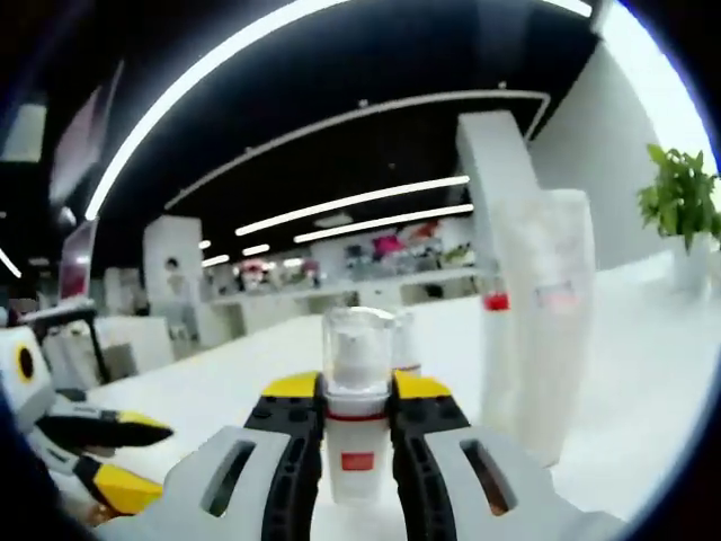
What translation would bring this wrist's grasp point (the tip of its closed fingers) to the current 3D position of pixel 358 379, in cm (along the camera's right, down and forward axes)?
(-1.1, -1.1, -3.8)

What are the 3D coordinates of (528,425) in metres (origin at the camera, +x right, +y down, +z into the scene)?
(0.086, 0.078, 0.077)

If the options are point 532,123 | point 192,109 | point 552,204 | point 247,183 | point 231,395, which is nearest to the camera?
point 552,204

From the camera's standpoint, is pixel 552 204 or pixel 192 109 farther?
pixel 192 109

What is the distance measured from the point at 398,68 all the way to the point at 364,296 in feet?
7.793

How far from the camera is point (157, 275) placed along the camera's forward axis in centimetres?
291.2

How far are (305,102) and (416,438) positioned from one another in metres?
2.916

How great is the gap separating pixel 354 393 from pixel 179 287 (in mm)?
4344

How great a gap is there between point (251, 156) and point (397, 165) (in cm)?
236.8

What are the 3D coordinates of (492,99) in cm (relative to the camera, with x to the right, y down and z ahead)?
(161.2, -203.1, 199.0)

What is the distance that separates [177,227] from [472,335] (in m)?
4.676

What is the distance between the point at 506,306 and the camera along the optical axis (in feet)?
0.494

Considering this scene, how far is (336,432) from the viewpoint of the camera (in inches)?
3.39

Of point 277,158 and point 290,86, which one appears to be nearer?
point 290,86

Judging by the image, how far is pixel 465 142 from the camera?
2404mm

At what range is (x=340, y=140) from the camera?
2.995 m

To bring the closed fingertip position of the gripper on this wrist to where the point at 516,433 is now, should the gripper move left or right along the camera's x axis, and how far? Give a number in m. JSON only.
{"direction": "right", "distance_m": 0.072}

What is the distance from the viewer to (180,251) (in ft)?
11.144

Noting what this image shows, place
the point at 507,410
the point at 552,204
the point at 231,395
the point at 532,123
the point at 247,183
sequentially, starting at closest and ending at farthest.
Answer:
the point at 552,204
the point at 507,410
the point at 231,395
the point at 532,123
the point at 247,183

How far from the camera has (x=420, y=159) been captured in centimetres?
363.0

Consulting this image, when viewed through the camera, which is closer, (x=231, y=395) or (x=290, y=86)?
(x=231, y=395)

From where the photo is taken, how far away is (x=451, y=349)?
392 millimetres

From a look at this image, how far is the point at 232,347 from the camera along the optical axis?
0.598 meters

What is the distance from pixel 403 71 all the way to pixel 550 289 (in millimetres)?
2658

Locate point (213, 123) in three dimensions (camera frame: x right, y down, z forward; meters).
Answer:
(-1.750, -1.764, 2.106)

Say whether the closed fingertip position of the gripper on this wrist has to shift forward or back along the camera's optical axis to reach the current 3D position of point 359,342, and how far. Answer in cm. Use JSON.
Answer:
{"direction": "back", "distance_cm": 3.6}

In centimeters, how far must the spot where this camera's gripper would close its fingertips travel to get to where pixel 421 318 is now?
58.5
